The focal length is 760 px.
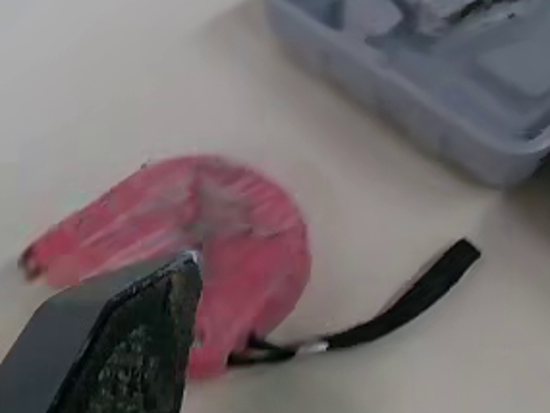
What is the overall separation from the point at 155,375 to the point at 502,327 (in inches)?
4.92

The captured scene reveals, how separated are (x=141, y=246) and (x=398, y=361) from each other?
71 mm

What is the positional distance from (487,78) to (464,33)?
0.027 m

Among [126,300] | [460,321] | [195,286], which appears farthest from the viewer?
[460,321]

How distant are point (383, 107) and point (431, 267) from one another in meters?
0.065

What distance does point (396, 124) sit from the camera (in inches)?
9.56

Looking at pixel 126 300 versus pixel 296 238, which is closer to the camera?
pixel 126 300

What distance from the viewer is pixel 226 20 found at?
0.935 feet

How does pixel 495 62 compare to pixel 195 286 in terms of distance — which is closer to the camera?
pixel 195 286

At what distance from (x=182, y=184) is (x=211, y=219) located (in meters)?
0.012

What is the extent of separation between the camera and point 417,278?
20.2 centimetres

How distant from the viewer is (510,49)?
257 millimetres

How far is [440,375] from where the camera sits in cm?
18.3

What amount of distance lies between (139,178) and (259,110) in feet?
0.186

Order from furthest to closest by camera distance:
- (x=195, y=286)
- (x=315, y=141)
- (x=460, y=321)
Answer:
(x=315, y=141)
(x=460, y=321)
(x=195, y=286)

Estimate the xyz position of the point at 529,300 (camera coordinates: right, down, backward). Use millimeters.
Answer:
(67, 25, -194)

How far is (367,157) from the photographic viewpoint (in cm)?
23.4

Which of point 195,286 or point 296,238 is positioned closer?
point 195,286

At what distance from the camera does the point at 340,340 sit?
0.626 feet

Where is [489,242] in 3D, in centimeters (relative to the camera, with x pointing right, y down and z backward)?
(6.0, 1.0, -20.8)

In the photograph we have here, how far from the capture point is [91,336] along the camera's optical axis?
7.3 centimetres

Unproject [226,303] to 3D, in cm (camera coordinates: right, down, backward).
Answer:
(-1.1, 2.3, -19.0)

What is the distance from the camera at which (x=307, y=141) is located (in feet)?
0.786
